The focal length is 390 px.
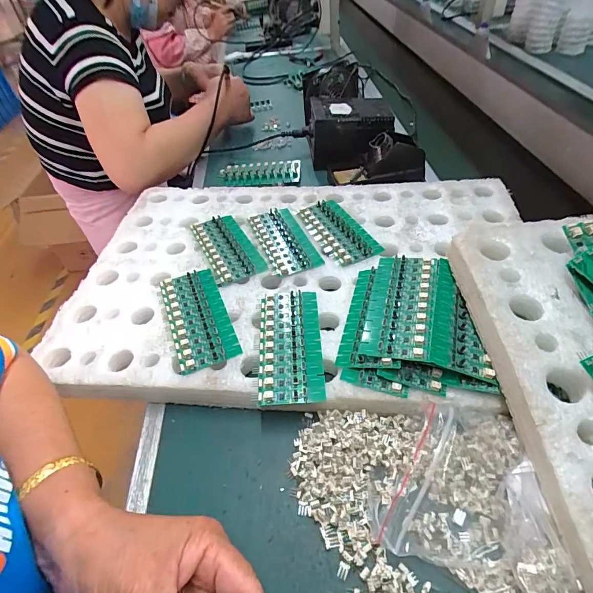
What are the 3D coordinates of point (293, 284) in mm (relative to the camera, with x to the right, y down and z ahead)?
(-4, -14, 456)

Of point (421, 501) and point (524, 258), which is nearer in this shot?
point (421, 501)

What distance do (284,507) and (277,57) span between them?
1.39 m

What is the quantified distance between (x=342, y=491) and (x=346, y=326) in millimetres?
157

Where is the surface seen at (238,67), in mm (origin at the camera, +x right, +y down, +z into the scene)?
(-180, -710, 1202)

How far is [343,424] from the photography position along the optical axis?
0.36m

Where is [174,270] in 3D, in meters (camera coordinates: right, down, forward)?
(-0.154, -0.033, 0.491)

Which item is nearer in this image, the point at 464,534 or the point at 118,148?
the point at 464,534

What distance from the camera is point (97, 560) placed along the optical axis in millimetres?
199

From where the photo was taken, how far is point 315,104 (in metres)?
0.74

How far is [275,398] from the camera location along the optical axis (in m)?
0.35

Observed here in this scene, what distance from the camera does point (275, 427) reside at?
0.37 metres

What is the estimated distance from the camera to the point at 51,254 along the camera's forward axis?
5.862ft

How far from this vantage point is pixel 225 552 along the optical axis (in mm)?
218

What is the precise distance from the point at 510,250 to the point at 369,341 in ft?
0.54

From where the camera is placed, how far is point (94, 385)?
1.257 feet

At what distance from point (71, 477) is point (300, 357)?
20.8 cm

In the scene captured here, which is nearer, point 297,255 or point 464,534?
point 464,534

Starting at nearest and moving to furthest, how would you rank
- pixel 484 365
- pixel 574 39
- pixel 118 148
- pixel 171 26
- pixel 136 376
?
1. pixel 484 365
2. pixel 136 376
3. pixel 118 148
4. pixel 574 39
5. pixel 171 26

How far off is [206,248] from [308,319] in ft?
0.60

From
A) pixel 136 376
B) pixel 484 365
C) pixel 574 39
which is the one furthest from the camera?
pixel 574 39

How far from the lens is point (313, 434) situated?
35.4 centimetres

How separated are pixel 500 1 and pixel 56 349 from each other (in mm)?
1670
